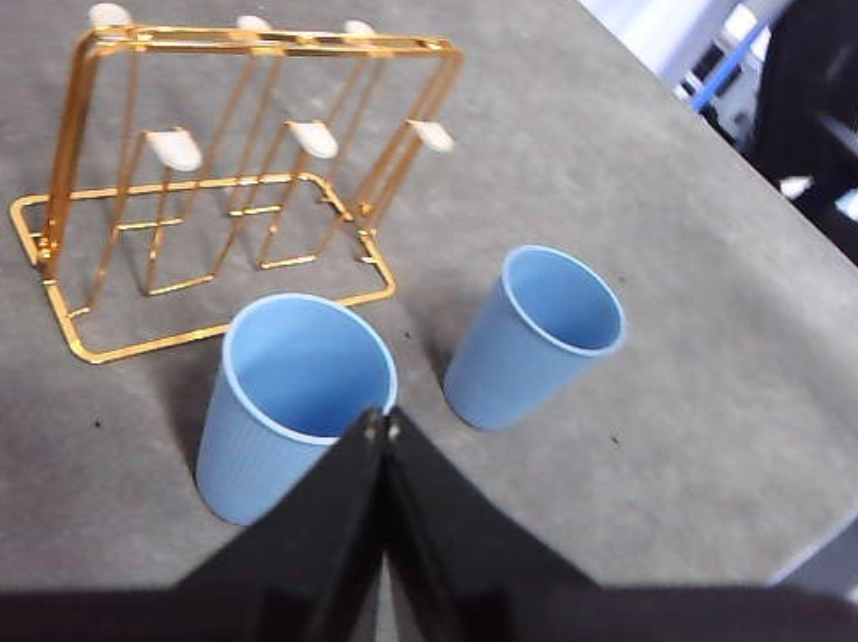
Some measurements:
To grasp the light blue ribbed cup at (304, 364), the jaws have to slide left.
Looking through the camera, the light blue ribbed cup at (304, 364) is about 16.3 inches away.
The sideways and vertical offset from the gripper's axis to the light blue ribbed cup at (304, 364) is 1.6 inches to the left and 4.7 inches down.
